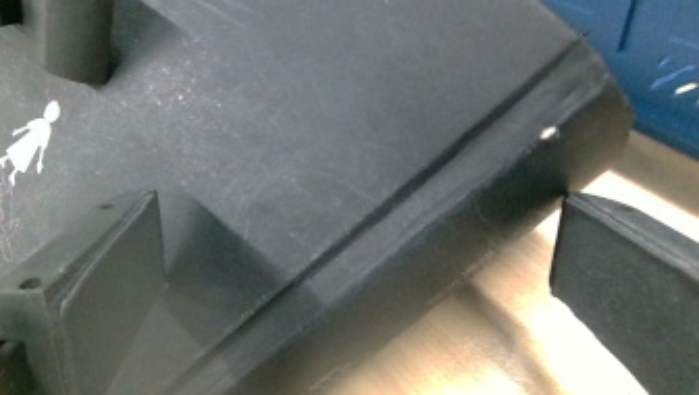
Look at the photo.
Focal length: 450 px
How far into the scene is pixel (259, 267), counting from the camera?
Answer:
8 centimetres.
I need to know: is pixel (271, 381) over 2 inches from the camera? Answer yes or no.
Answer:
yes
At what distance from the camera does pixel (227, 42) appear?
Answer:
Approximately 9 centimetres.
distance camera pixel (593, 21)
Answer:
15 centimetres or so.
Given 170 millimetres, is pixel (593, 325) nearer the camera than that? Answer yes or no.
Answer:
yes
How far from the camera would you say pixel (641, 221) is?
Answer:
Depth: 8 centimetres.
